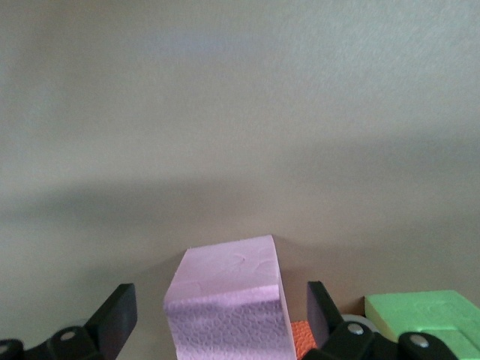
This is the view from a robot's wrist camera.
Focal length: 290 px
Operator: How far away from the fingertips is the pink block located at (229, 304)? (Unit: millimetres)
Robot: Approximately 31 millimetres.
